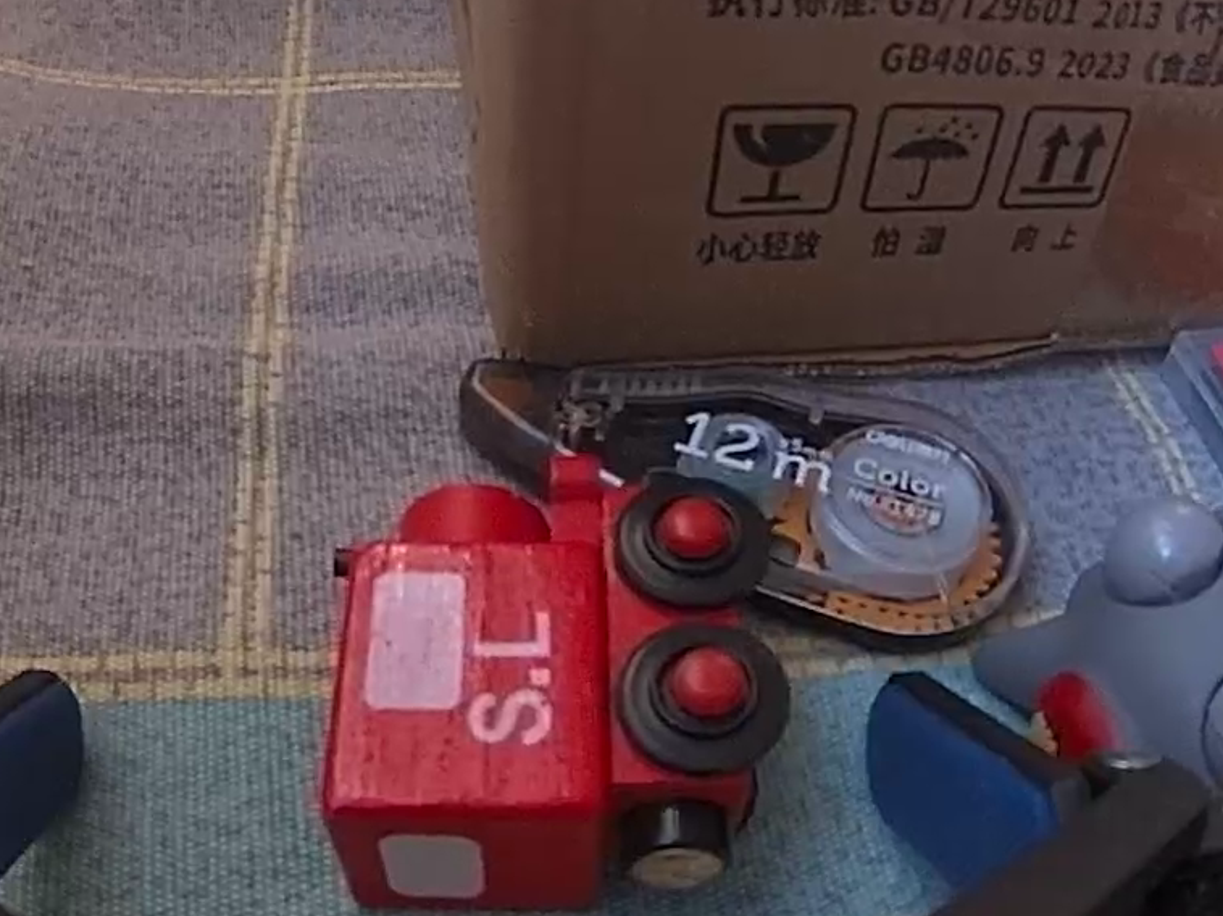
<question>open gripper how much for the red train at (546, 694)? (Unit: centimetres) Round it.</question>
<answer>5</answer>
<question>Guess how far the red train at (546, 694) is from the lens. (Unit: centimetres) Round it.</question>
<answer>12</answer>
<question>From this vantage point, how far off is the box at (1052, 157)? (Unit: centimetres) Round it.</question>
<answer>17</answer>
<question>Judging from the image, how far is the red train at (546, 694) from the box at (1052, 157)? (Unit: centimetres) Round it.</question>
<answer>11</answer>
